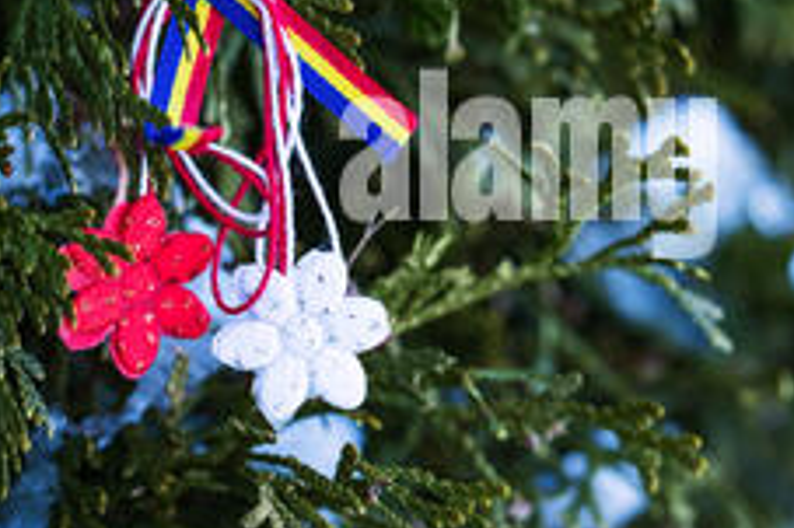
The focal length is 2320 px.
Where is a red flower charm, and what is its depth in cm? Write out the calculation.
Position in the image: (138, 288)
Endpoints: (113, 361), (166, 215)
Size in pixels = √((166 - 113)² + (361 - 215)²) = 155 px
Actual size ≈ 1.9 cm
Depth = focal length × actual size / size in pixels = 2320 × 1.9 / 155 = 28.4 cm
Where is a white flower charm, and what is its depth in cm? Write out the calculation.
Position in the image: (302, 337)
Endpoints: (211, 351), (390, 319)
Size in pixels = √((390 - 211)² + (351 - 319)²) = 182 px
Actual size ≈ 2.2 cm
Depth = focal length × actual size / size in pixels = 2320 × 2.2 / 182 = 28.0 cm
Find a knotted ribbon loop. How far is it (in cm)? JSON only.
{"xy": [253, 19], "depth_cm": 29.4}
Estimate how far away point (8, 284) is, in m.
0.288
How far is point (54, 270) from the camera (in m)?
0.283
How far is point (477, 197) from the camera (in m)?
0.335
